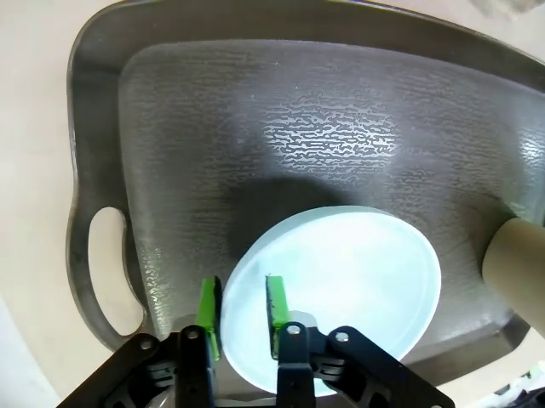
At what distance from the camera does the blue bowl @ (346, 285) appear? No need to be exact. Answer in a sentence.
I'd say 7 inches.

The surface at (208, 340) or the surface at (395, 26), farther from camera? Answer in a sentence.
The surface at (395, 26) lies farther out.

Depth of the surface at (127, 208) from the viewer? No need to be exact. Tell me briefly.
About 6 inches from the camera.

